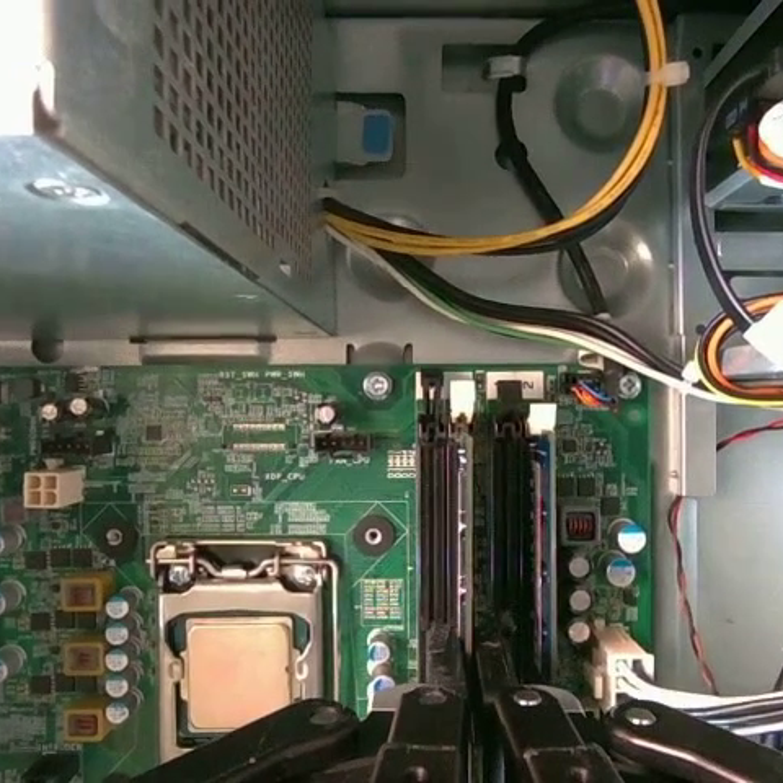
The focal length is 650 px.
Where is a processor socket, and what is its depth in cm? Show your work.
Position in the image: (237, 659)
Opposite edges: (158, 652), (339, 642)
Span in the image = sqrt((339 - 158)**2 + (652 - 642)**2) = 181 px
Real span ~ 5.1 cm
Distance = focal length * real span / span in the image = 650 * 5.1 / 181 = 18.3 cm
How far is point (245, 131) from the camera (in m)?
0.099
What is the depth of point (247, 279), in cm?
10.3
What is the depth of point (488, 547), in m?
0.175
